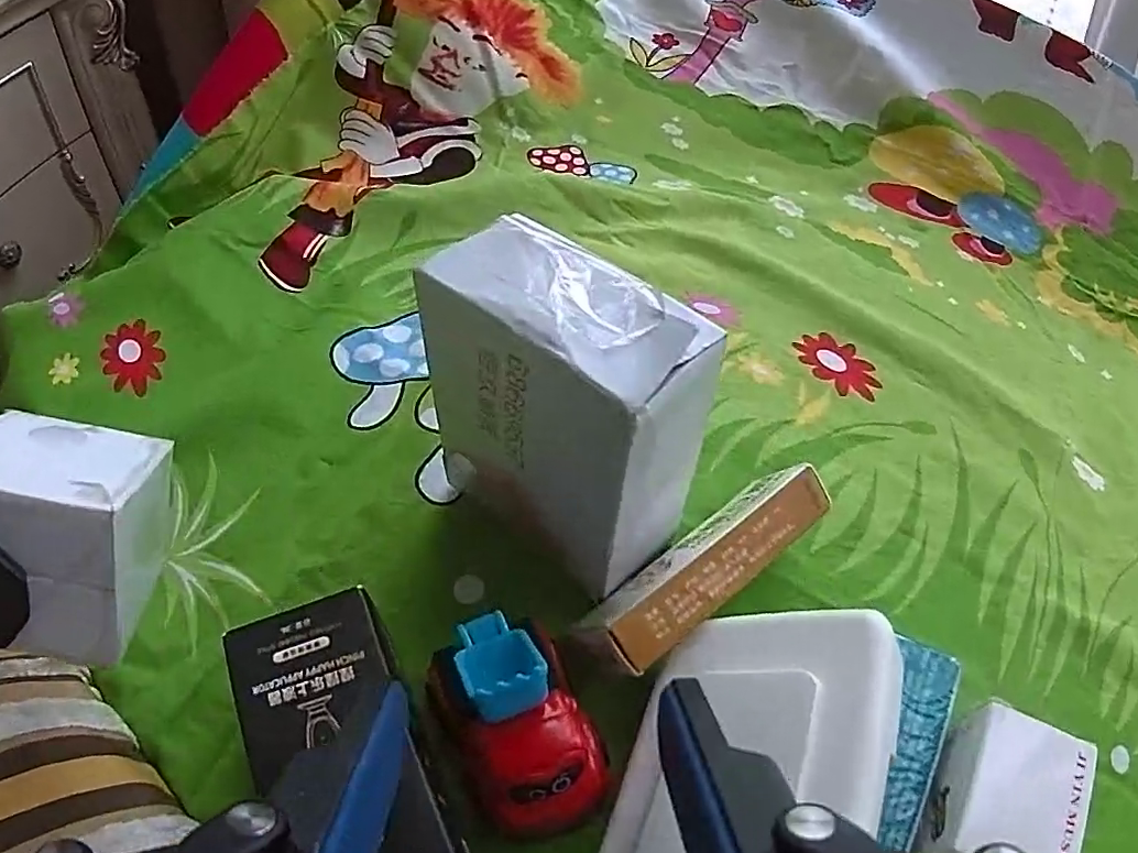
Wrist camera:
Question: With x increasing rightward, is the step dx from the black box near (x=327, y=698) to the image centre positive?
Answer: yes

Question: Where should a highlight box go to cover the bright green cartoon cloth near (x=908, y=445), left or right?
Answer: right

